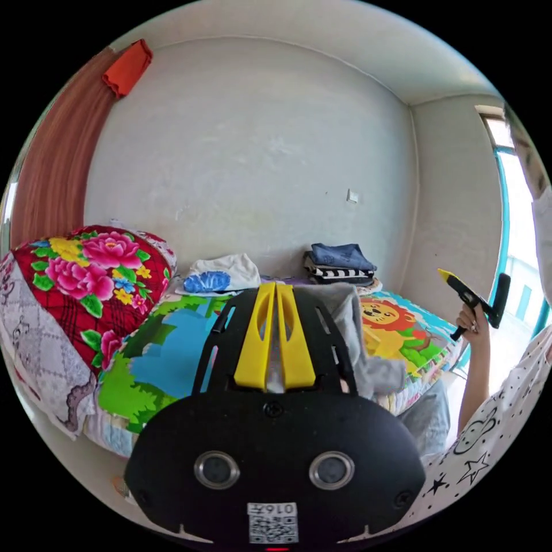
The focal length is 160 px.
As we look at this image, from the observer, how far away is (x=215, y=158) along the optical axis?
1.051 meters

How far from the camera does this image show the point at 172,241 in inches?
46.43

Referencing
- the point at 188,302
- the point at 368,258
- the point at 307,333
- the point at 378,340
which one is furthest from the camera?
the point at 368,258

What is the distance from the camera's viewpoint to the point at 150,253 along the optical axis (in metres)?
0.833

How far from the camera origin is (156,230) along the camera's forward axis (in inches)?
43.38

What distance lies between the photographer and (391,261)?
1980 millimetres

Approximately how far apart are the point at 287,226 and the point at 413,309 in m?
1.280

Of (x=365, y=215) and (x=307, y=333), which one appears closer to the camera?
(x=307, y=333)

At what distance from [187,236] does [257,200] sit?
0.673 metres

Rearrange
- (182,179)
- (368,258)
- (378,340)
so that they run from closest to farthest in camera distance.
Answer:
(378,340) < (182,179) < (368,258)

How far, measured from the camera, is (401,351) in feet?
1.864

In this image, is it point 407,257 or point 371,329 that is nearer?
point 371,329

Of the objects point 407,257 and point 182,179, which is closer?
point 182,179

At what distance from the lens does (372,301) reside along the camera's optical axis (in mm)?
1126

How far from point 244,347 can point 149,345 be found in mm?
654

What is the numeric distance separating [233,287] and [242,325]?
94.9 centimetres

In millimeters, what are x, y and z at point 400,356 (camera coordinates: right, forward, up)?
(521, 531, -321)

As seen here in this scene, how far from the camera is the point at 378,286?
1282 millimetres

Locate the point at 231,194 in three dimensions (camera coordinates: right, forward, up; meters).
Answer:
(-0.389, 1.201, 0.716)

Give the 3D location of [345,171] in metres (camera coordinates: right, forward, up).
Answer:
(0.691, 1.372, 1.134)

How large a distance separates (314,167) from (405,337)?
1.538 m

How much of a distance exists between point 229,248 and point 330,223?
100.7 cm

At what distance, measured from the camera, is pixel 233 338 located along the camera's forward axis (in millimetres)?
77
